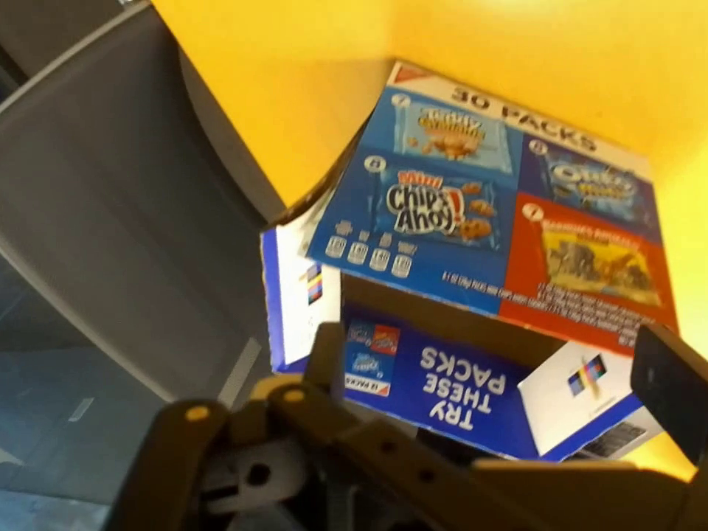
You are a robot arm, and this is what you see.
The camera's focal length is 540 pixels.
Which is the more faraway one, the spot at (15, 335) or the spot at (431, 247)?
the spot at (15, 335)
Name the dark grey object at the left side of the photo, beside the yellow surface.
A chair, seemingly plastic
The spot at (28, 156) is how far from the camera, in inches?
21.0 inches
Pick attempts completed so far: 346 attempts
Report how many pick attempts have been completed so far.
So far, 346 pick attempts have been completed.
Which is farther away in this picture, the spot at (96, 326) or the spot at (650, 152)?
the spot at (96, 326)
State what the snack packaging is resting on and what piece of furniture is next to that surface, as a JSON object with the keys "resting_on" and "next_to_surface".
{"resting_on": "yellow table", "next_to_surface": "grey chair"}
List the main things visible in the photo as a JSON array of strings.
["snack box", "yellow table", "grey chair", "black gripper", "floor"]
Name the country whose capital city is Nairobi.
Nairobi is the capital of Kenya.
Would you say the box near (497, 214) lies more than 7.4 inches from where the camera is? Write 1 for yes and 0 for no.
1
